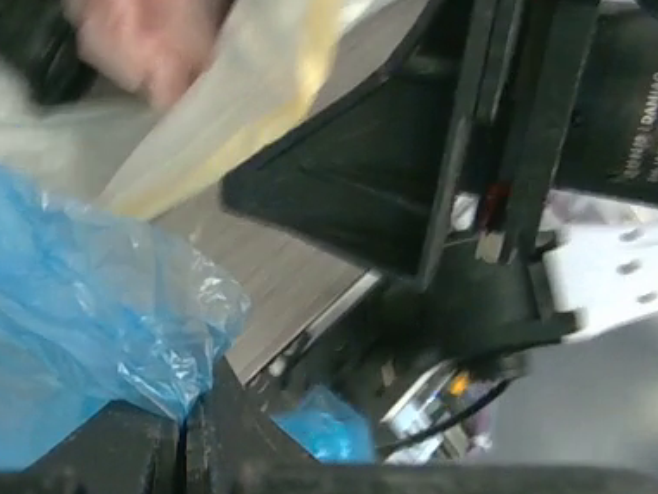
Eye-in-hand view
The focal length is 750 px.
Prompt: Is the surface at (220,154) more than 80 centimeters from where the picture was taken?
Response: no

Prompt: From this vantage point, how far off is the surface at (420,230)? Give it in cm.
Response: Approximately 23.3 centimeters.

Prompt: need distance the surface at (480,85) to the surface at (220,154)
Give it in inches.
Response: Best guess: 8.3 inches.

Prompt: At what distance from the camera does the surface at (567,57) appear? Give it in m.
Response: Depth: 0.206 meters.

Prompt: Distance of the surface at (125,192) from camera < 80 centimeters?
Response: yes

